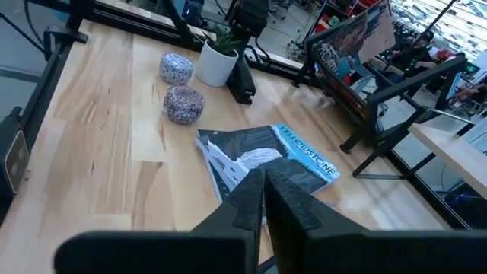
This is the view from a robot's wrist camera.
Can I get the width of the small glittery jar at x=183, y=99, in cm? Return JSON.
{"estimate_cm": 6.0}
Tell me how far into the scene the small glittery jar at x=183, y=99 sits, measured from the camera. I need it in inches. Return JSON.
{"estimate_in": 14.7}
